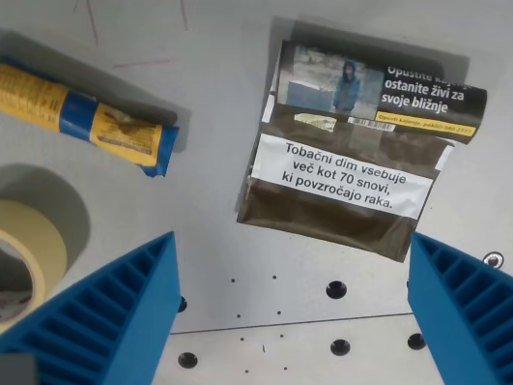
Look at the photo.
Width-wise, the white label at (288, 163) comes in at 3.4 cm.
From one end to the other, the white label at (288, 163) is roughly 13.8 cm.
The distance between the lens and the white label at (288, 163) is 45.3 cm.
